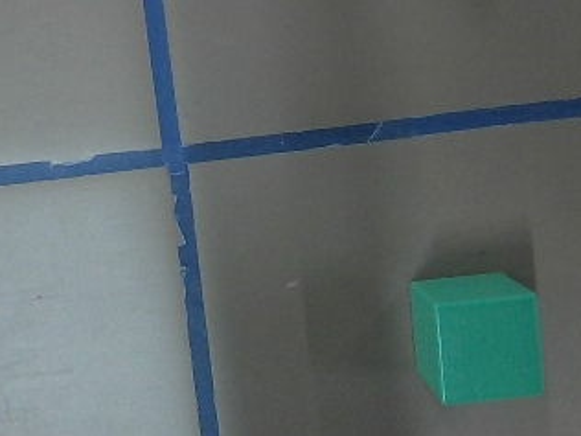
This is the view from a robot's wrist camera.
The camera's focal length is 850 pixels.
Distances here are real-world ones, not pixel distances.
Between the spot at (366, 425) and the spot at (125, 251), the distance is 16cm.
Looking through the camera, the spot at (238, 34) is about 42cm away.
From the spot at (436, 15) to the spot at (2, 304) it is 27cm.
